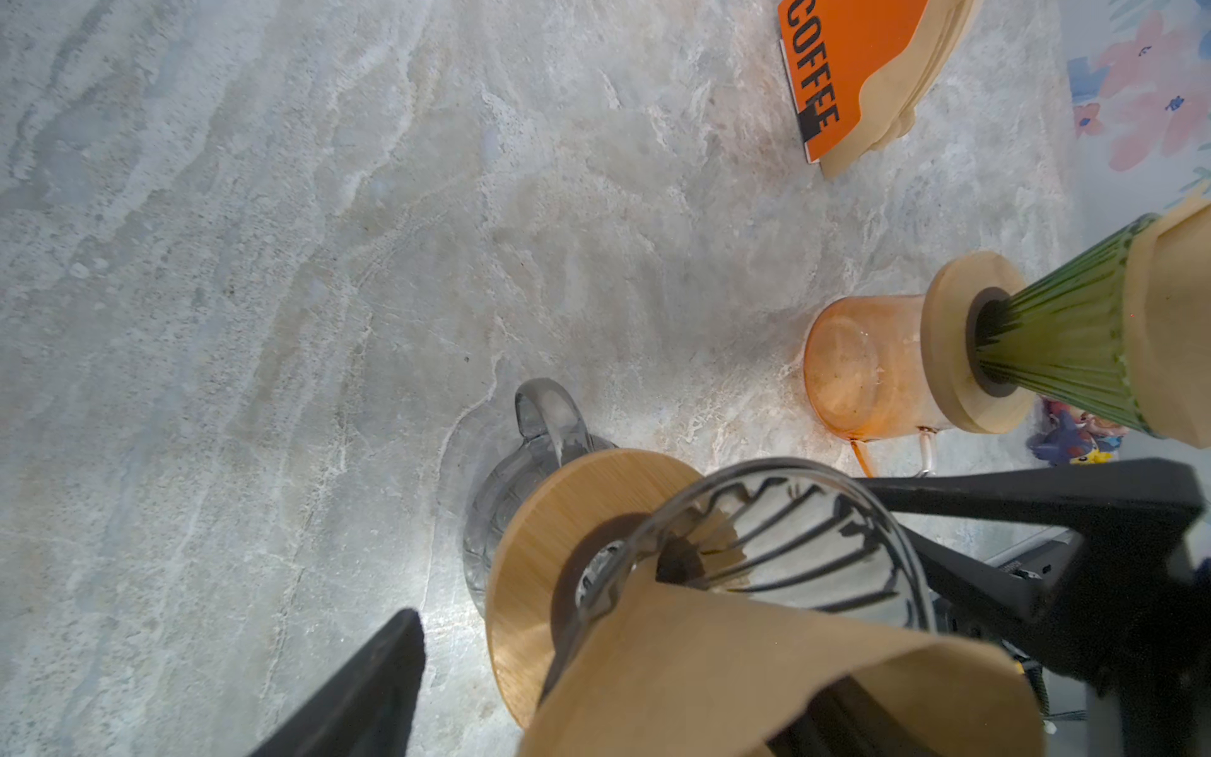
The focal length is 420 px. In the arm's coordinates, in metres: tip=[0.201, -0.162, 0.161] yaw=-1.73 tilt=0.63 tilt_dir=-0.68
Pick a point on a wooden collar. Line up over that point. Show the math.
Wooden collar: at (550, 530)
Spot straight below the gripper: (541, 565)
Offset right in the image: about 0.003 m
Offset up in the image: about 0.010 m
Image right, in the arm's axes = (cos(yaw), sin(yaw)) = (cos(-1.73), sin(-1.73)) = (-0.159, -0.987)
Image up, in the arm's axes = (-sin(yaw), cos(yaw)) = (0.987, -0.159)
Move = offset right * image right + offset up * image up = 0.003 * (-0.159, -0.987) + 0.010 * (0.987, -0.159) = (0.009, -0.005) m
New position = tip + move = (0.201, -0.162) + (0.009, -0.005) = (0.210, -0.167) m
Length of the move = sqrt(0.009^2 + (-0.005)^2) = 0.010 m
Lined up before moving (within 0.02 m)? 0.010 < 0.02, so yes
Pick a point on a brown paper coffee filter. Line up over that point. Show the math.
Brown paper coffee filter: at (754, 675)
Spot straight below the gripper: (541, 565)
Offset right in the image: about 0.014 m
Offset up in the image: about 0.005 m (measured parallel to the ground, though from here the point appears below the landing spot)
Image right, in the arm's axes = (cos(yaw), sin(yaw)) = (cos(-1.73), sin(-1.73)) = (-0.159, -0.987)
Image up, in the arm's axes = (-sin(yaw), cos(yaw)) = (0.987, -0.159)
Move = offset right * image right + offset up * image up = 0.014 * (-0.159, -0.987) + 0.005 * (0.987, -0.159) = (0.003, -0.015) m
New position = tip + move = (0.201, -0.162) + (0.003, -0.015) = (0.204, -0.177) m
Length of the move = sqrt(0.003^2 + (-0.015)^2) = 0.015 m
Lined up before moving (within 0.02 m)? 0.015 < 0.02, so yes
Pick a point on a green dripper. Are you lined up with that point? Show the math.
Green dripper: at (1061, 354)
Spot straight below the gripper: (541, 565)
Offset right in the image: about 0.240 m
Offset up in the image: about 0.073 m
Image right, in the arm's axes = (cos(yaw), sin(yaw)) = (cos(-1.73), sin(-1.73)) = (-0.159, -0.987)
Image up, in the arm's axes = (-sin(yaw), cos(yaw)) = (0.987, -0.159)
Move = offset right * image right + offset up * image up = 0.240 * (-0.159, -0.987) + 0.073 * (0.987, -0.159) = (0.034, -0.248) m
New position = tip + move = (0.201, -0.162) + (0.034, -0.248) = (0.235, -0.410) m
Length of the move = sqrt(0.034^2 + (-0.248)^2) = 0.250 m
Lined up (within 0.02 m)? 0.250 >= 0.02, so no
